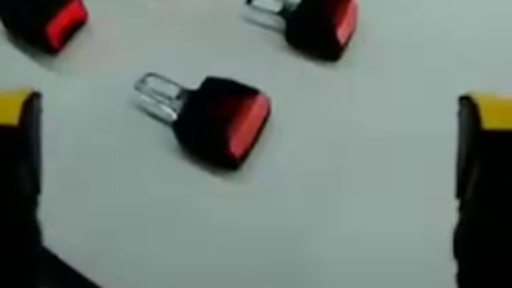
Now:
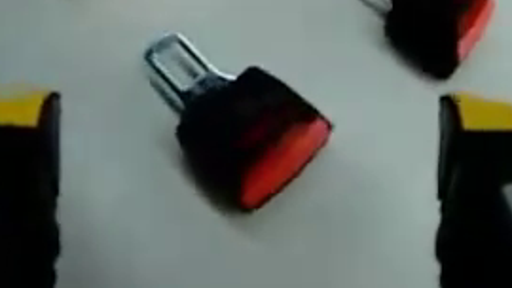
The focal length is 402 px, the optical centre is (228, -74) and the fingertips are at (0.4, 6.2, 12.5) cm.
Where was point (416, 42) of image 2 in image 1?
[309, 43]
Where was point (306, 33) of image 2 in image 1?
[234, 54]
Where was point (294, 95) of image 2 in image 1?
[241, 85]
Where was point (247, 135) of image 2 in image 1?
[219, 111]
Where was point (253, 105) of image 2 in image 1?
[217, 94]
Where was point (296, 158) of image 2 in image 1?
[256, 122]
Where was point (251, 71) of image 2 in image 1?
[208, 79]
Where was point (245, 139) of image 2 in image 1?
[219, 113]
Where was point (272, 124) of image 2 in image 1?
[232, 101]
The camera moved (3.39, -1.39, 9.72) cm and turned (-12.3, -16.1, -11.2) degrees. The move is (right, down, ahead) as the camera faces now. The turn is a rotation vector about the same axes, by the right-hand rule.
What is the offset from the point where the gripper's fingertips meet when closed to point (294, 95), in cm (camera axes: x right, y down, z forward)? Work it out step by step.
In image 1: (241, 85)
Lens distortion: noticeable, but triangulation still works here
With the camera's turn undone = (241, 85) rotated by (12.3, 16.1, 11.2) degrees = (331, 6)
Disparity in y = 6 - 95 = -89 px
Pixels from centre = 6 - (-74) = 80 px
Depth = (focal length × move down - pixels from centre × move ahead) / disparity = (402 × (-1.39) - 80 × 9.72) / (-89) = (-558.78 - 777.6) / (-89) = -1336.38 / (-89) = 15.0 cm
Right of the camera ≈ 2.7 cm
Down from the camera ≈ 6.9 cm
From the fingertips = (right, down, depth) - fingertips = (2.7, 6.9, 15.0) - (0.4, 6.2, 12.5) = (2.3, 0.7, 2.5) cm
Between the fingers? no
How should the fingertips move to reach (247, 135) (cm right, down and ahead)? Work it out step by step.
In image 1: (219, 111)
Lens distortion: noticeable, but triangulation still works here
With the camera's turn undone = (219, 111) rotated by (12.3, 16.1, 11.2) degrees = (304, 23)
Disparity in y = 23 - 135 = -112 px
Pixels from centre = 23 - (-74) = 97 px
Depth = (focal length × move down - pixels from centre × move ahead) / disparity = (402 × (-1.39) - 97 × 9.72) / (-112) = (-558.78 - 942.84) / (-112) = -1501.62 / (-112) = 13.4 cm
Right of the camera ≈ 0.7 cm
Down from the camera ≈ 7.7 cm
From the fingertips = (right, down, depth) - fingertips = (0.7, 7.7, 13.4) - (0.4, 6.2, 12.5) = (0.3, 1.5, 0.9) cm
Between the fingers? maybe
